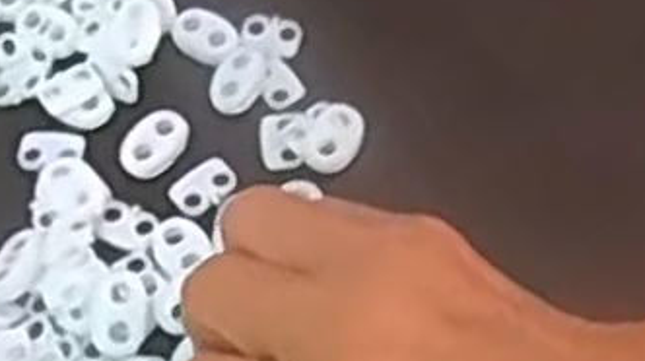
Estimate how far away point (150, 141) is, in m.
0.388
